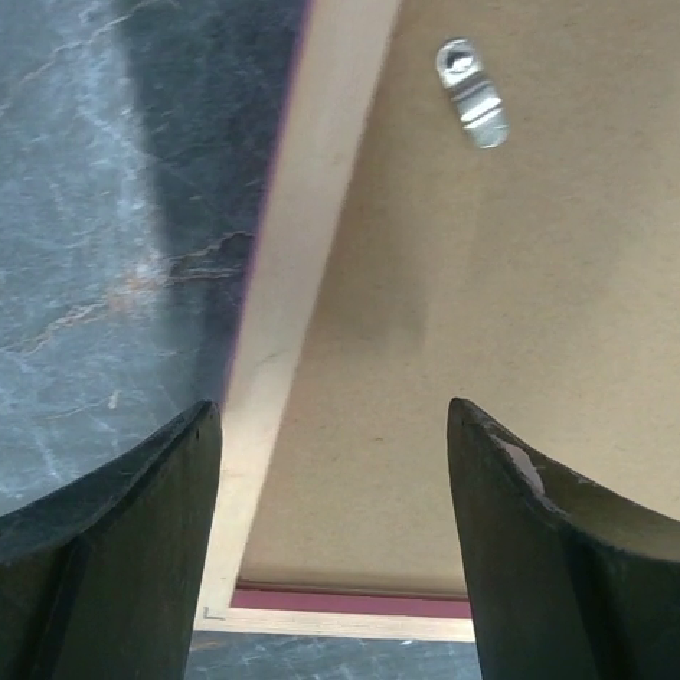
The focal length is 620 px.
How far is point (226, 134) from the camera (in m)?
0.138
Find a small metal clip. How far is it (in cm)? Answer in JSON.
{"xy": [458, 66], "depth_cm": 12.4}
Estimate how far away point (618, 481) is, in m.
0.204
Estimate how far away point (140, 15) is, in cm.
12.2
